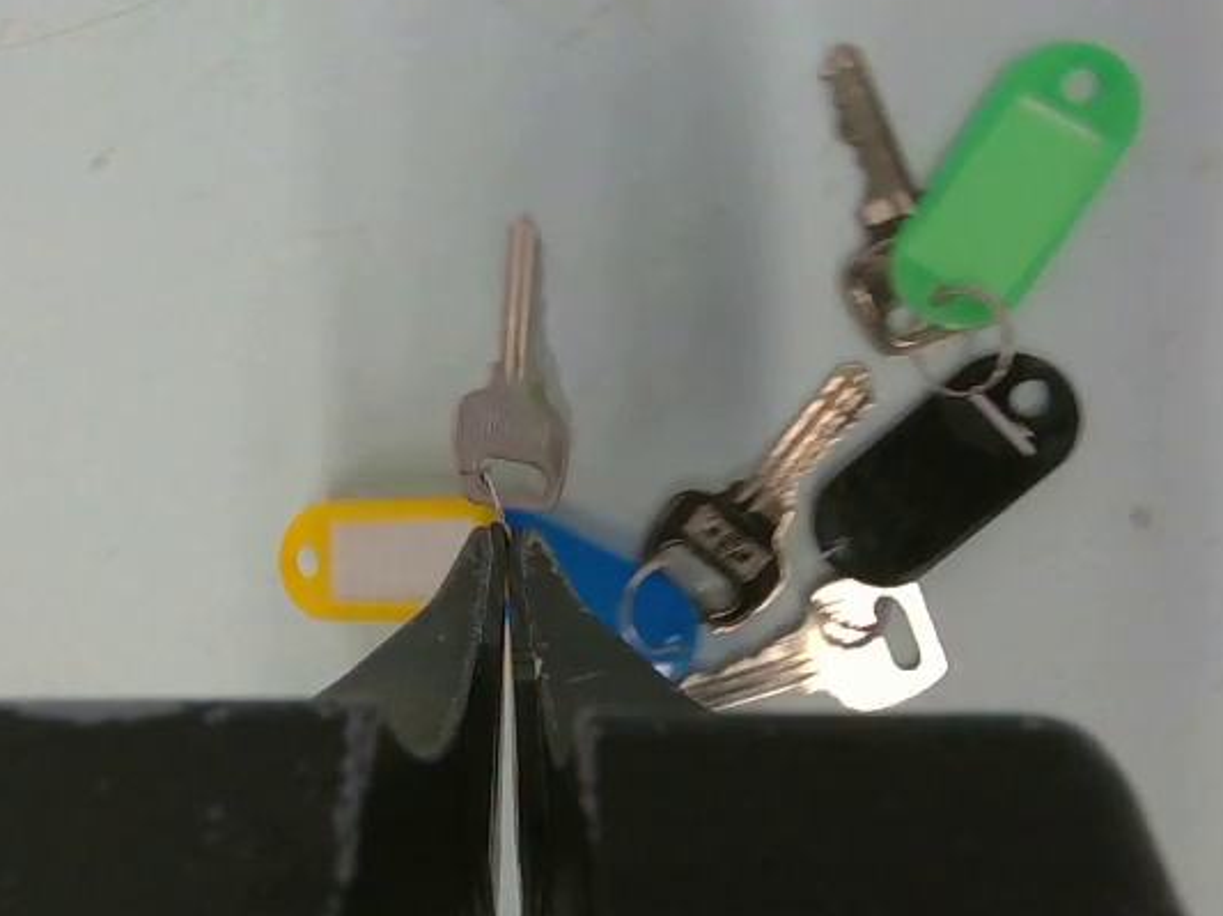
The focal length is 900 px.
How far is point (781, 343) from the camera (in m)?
0.164
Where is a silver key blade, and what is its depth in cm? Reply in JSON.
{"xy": [889, 198], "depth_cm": 15.8}
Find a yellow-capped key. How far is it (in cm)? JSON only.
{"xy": [359, 556], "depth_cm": 17.0}
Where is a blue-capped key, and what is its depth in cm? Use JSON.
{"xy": [666, 614], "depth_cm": 16.9}
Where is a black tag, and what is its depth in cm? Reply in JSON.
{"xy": [946, 469], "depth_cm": 15.6}
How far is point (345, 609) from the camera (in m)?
0.172
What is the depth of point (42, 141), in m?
0.199
